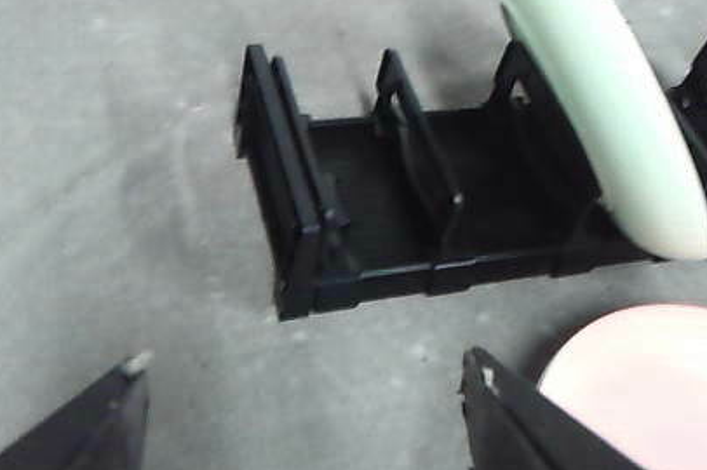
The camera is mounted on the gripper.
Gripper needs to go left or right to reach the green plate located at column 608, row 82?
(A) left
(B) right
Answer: B
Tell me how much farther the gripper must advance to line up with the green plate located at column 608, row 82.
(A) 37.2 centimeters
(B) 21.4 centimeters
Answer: B
